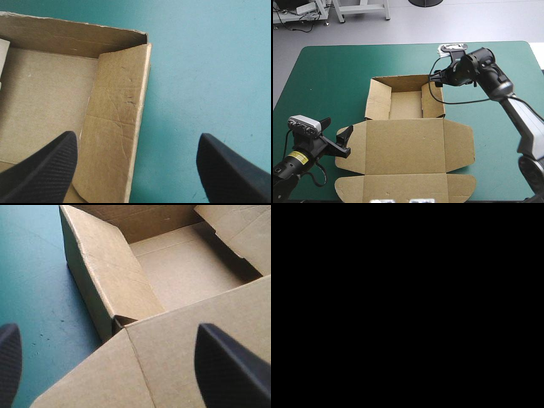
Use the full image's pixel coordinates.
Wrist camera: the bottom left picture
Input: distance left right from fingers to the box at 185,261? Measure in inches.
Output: It comes to 4.5 in right.
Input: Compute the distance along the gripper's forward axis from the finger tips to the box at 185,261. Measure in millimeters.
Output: 322 mm more.
